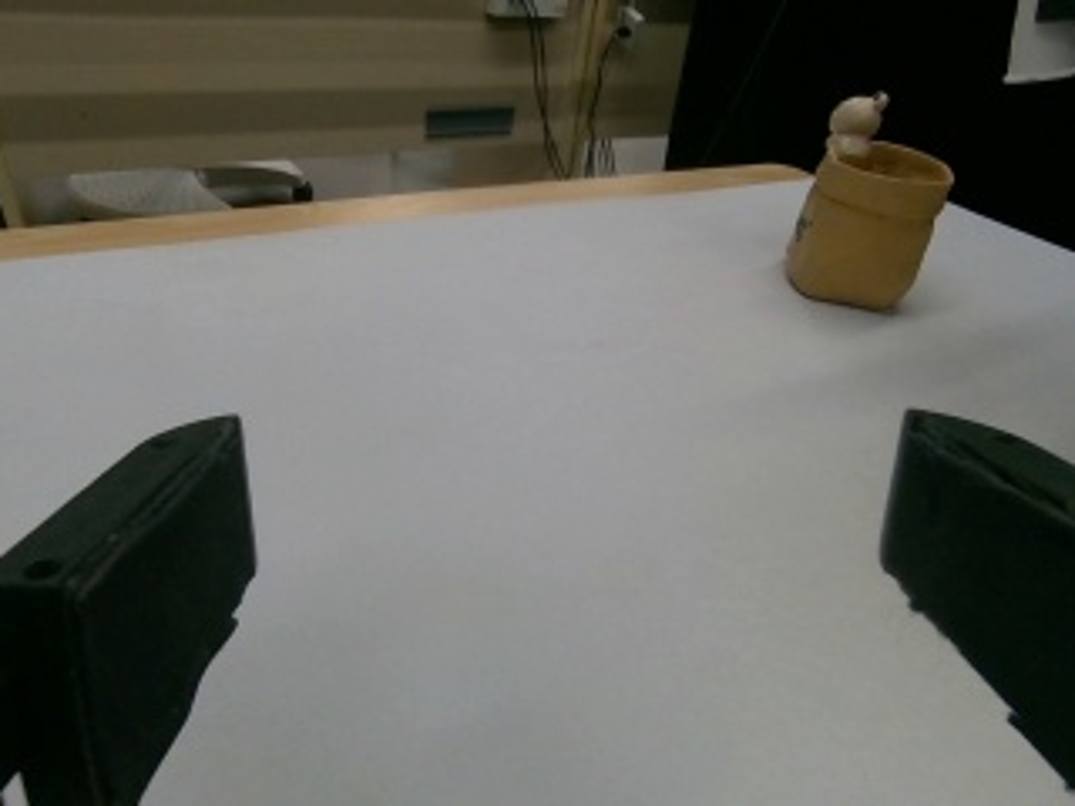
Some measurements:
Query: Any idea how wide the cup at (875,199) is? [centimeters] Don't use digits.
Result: six centimetres
